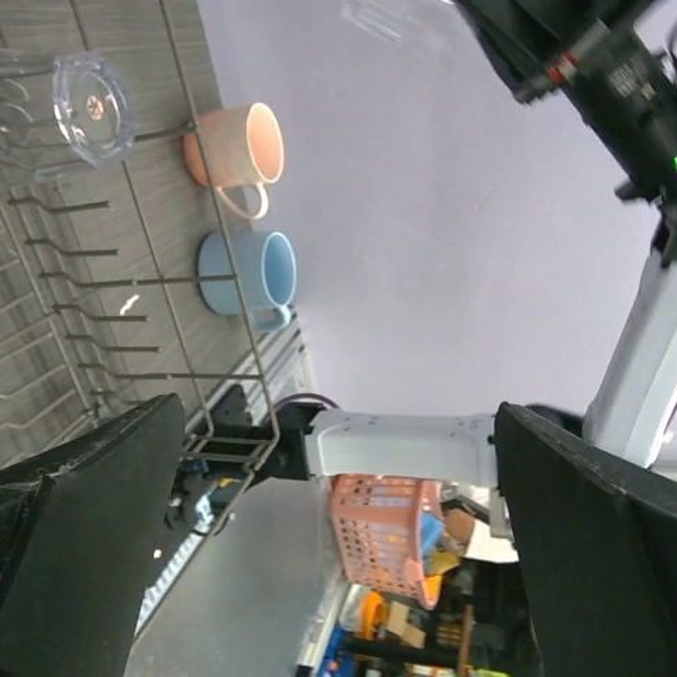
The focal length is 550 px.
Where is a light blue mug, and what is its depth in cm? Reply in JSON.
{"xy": [265, 257], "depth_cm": 68.0}
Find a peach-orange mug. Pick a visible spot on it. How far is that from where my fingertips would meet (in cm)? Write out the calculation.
Where the fingertips would meet: at (337, 403), depth: about 14.9 cm
Peach-orange mug: at (240, 137), depth: about 59.6 cm
Ahead = object depth - fingertip depth = 59.6 - 14.9 = 44.7 cm
Right of the fingertips: about -11.2 cm
Down from the fingertips: about -23.8 cm
Distance = sqrt(ahead^2 + right^2 + down^2) = sqrt(44.7^2 + (-11.2)^2 + (-23.8)^2) = 51.9 cm
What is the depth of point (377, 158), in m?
0.75
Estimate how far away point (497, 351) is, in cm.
84.8
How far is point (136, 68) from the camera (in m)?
0.56
